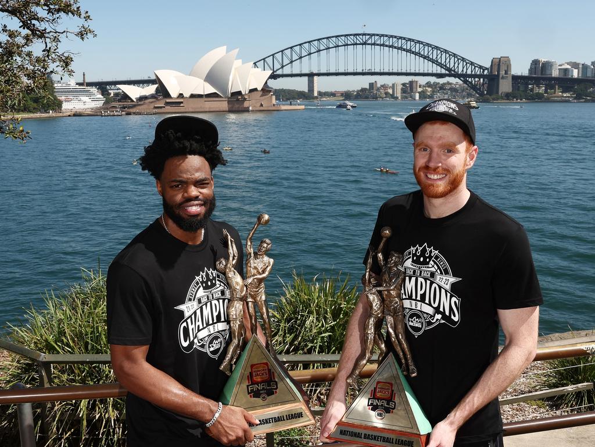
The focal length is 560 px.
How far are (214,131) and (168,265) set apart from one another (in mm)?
556

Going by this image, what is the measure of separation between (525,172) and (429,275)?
36325mm

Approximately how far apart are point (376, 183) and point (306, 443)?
93.5ft

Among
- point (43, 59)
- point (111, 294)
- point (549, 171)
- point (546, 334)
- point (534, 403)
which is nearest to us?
point (111, 294)

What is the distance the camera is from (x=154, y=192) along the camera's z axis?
31.2 metres

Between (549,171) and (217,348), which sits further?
(549,171)

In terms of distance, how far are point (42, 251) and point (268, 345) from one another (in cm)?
1930

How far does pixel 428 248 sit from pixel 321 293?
4088 millimetres

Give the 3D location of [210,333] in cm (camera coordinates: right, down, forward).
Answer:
(-34, 43, 218)

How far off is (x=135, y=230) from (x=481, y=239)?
2143 cm

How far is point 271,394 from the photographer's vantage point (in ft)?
7.08

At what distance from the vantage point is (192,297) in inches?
83.2

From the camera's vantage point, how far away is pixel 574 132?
63250mm

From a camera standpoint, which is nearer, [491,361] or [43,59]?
[491,361]

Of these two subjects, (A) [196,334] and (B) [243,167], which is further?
(B) [243,167]

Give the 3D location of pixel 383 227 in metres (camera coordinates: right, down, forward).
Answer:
(0.34, 0.01, 2.23)

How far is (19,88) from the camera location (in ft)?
19.9

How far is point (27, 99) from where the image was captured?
6.41m

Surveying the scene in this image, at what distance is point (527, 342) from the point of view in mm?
1969

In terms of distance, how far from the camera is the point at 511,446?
381 cm

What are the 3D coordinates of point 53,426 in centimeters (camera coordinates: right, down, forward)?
(-185, 153, 427)

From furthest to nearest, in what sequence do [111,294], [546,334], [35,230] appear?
[35,230] → [546,334] → [111,294]

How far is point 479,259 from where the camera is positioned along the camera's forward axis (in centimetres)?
198
